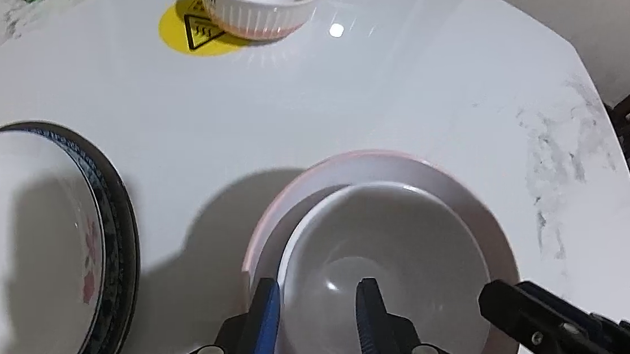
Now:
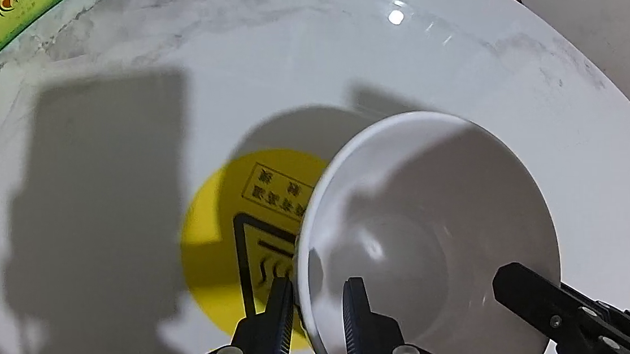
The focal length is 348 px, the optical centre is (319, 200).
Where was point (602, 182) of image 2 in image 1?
[443, 19]
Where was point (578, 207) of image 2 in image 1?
[413, 23]
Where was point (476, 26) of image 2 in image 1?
out of view
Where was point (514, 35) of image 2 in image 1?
out of view
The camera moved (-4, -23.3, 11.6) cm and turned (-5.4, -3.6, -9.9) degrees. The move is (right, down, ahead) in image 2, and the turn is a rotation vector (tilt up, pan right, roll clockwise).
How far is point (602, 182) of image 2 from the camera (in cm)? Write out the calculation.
In image 1: (443, 19)
Lens distortion: too large to triangulate
Depth: about 25.8 cm
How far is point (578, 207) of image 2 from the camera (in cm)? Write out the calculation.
In image 1: (413, 23)
Lens distortion: too large to triangulate
Depth: about 23.4 cm
